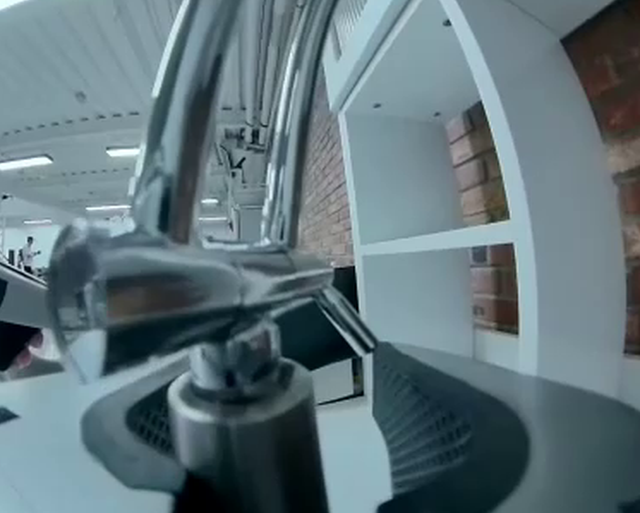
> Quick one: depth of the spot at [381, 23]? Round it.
around 0.2 m
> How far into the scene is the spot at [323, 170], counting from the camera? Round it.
around 1.5 m
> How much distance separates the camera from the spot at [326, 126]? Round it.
around 1.3 m
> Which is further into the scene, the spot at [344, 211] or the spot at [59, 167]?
the spot at [59, 167]
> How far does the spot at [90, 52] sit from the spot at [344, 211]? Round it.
around 2.6 m
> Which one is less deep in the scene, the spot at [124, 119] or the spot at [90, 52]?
the spot at [90, 52]
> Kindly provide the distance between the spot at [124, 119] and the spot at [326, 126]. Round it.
around 2.8 m
